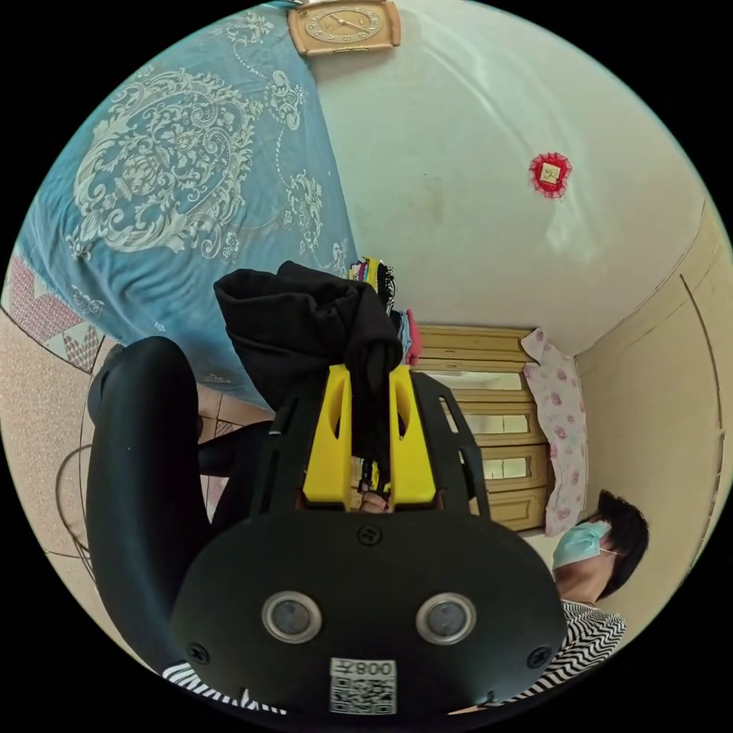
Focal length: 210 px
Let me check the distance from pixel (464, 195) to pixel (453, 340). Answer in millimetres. 1637
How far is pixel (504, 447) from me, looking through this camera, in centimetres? 194.0
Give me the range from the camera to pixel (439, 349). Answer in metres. 2.447
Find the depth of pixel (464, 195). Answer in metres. 1.051
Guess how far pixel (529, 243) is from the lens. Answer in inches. 48.5
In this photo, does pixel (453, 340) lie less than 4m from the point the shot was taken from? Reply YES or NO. YES
